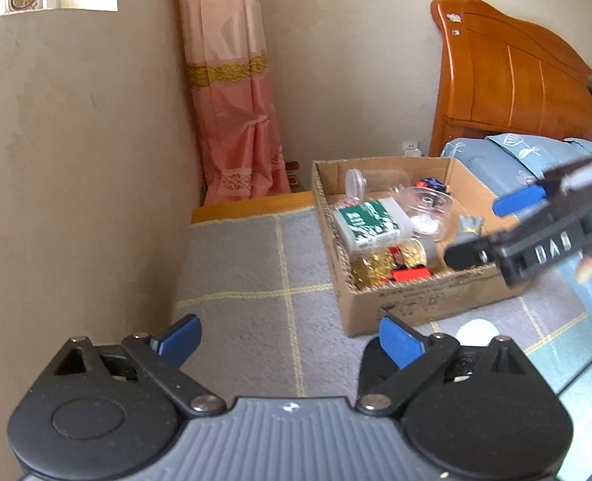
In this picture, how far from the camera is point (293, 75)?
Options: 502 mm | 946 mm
946 mm
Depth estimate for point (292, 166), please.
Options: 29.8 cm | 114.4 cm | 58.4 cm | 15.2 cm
114.4 cm
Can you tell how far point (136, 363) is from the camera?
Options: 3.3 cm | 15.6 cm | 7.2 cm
7.2 cm
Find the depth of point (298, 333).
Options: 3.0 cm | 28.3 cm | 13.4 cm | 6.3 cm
28.3 cm
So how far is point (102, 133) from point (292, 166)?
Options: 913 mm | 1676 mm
913 mm
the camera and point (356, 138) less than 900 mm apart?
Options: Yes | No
No
